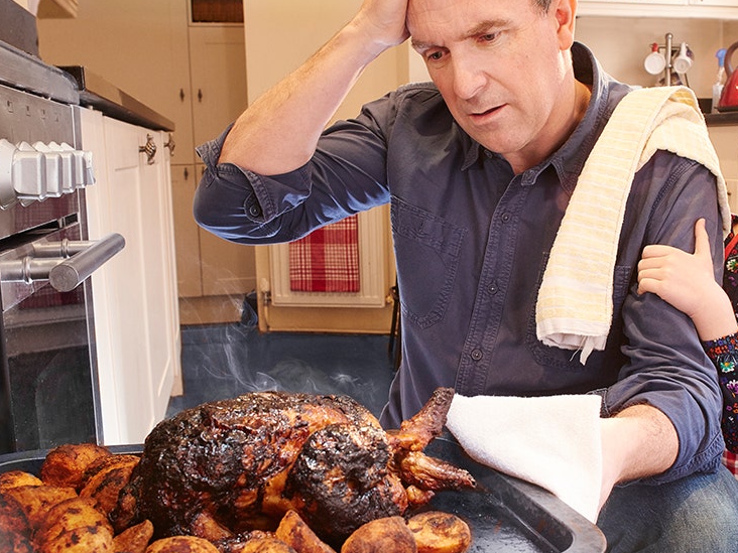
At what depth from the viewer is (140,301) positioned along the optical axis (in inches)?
88.1

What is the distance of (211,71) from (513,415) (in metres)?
4.67

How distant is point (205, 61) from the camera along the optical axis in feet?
16.5

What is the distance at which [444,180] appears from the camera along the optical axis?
1287 millimetres

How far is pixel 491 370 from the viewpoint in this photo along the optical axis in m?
1.18

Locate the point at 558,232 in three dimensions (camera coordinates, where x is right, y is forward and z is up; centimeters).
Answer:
(25, 112, 6)

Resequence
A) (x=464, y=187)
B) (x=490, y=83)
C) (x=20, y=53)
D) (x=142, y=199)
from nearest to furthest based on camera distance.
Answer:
(x=20, y=53)
(x=490, y=83)
(x=464, y=187)
(x=142, y=199)

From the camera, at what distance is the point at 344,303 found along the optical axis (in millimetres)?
4498

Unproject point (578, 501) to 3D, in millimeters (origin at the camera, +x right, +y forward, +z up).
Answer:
(154, 620, -166)

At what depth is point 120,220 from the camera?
6.23 ft

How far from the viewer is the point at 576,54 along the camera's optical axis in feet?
4.31

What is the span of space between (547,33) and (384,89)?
3414 millimetres

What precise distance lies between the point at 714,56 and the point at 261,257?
2495 mm

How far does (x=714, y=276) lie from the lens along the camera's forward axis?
107cm

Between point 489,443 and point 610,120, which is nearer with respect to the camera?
point 489,443

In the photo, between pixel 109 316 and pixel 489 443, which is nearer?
pixel 489 443

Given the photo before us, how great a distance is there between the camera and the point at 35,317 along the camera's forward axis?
3.36 feet

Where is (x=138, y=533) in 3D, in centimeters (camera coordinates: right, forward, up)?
(-15, 58, -17)

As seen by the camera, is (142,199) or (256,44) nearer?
(142,199)

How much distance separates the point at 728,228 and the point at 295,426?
77 cm

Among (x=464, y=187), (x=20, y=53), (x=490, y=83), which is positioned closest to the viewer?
(x=20, y=53)

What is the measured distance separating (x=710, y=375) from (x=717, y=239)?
0.22m

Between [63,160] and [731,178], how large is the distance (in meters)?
2.98
